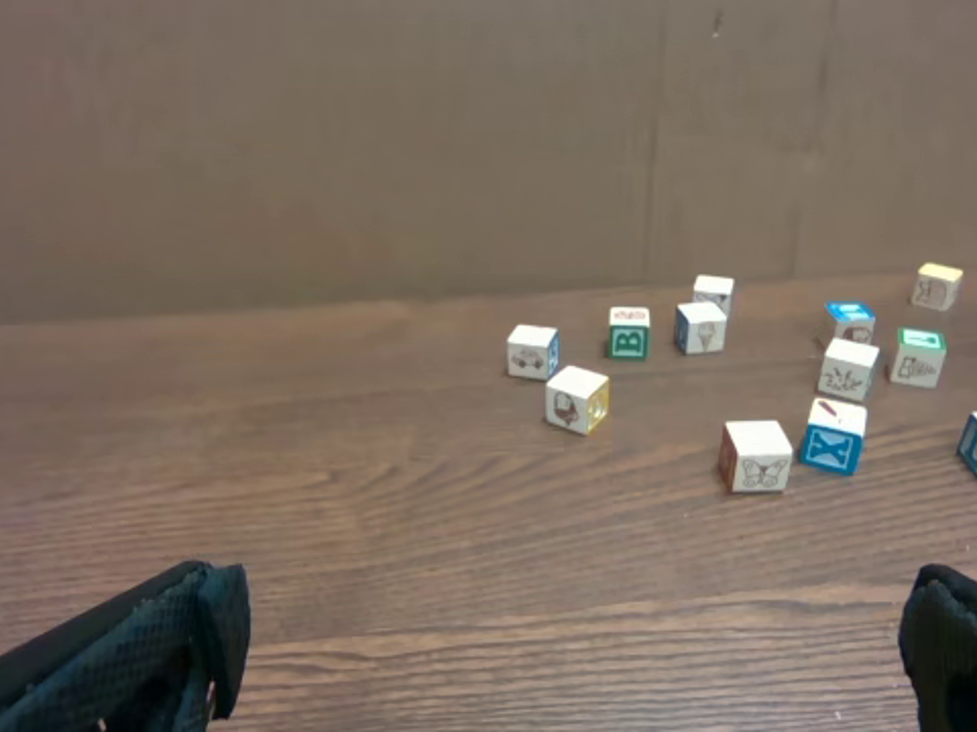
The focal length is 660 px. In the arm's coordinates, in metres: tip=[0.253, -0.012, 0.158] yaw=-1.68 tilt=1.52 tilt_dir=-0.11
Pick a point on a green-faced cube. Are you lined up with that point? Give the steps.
Green-faced cube: pixel (631, 318)
Going straight down, the gripper lands: below the image
Error right in the image ≈ 0.059 m
Error up in the image ≈ 0.386 m
Image right, in the arm's axes = (cos(yaw), sin(yaw)) = (cos(-1.68), sin(-1.68)) = (-0.109, -0.994)
Image up, in the arm's axes = (-sin(yaw), cos(yaw)) = (0.994, -0.109)
Move = error right * image right + error up * image up = 0.059 * (-0.109, -0.994) + 0.386 * (0.994, -0.109) = (0.377, -0.101) m
Target = tip + move = (0.253, -0.012) + (0.377, -0.101) = (0.630, -0.113) m
Distance to move = sqrt(0.377^2 + (-0.101)^2) = 0.390 m
Lined up (within 0.02 m)? 0.390 >= 0.02, so no
